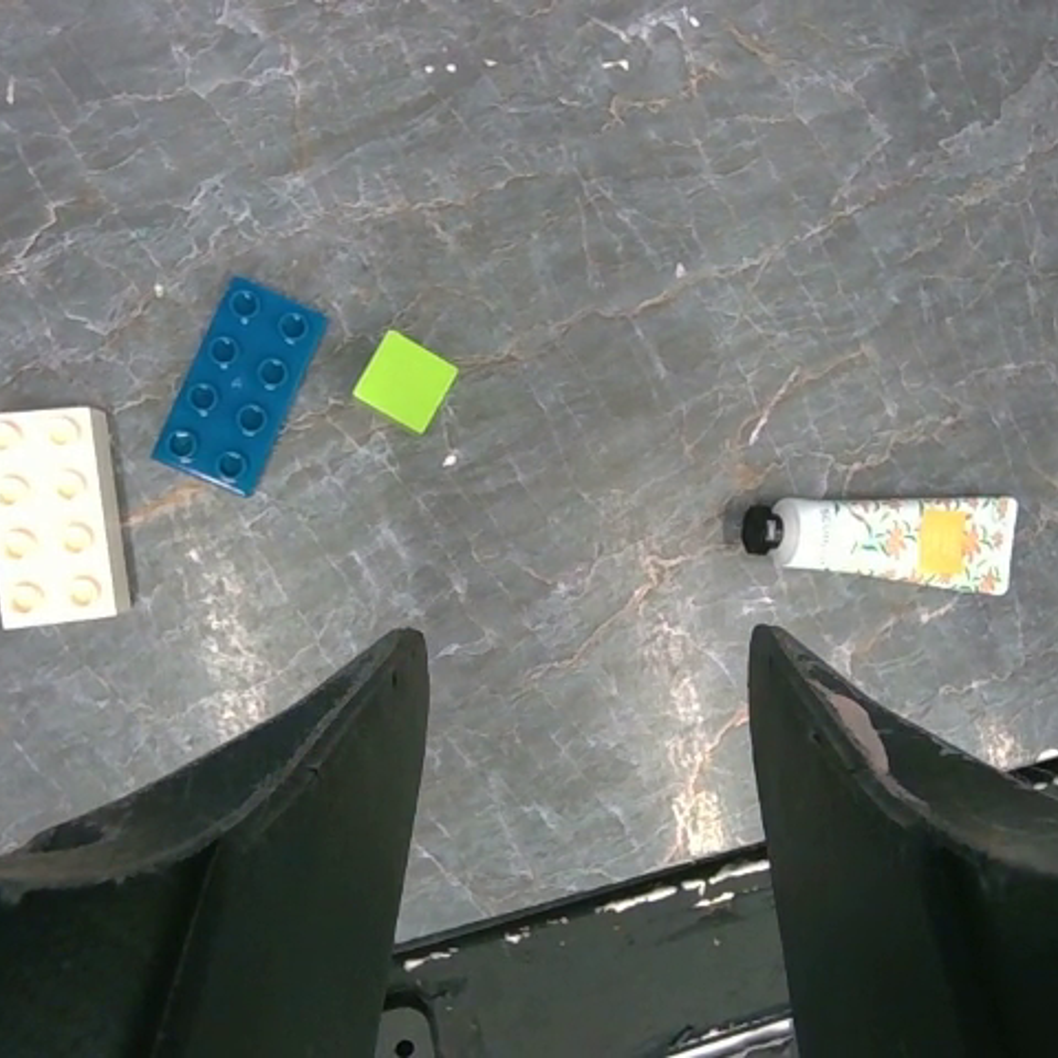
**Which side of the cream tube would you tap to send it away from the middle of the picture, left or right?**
Left

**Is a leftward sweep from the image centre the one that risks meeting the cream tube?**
No

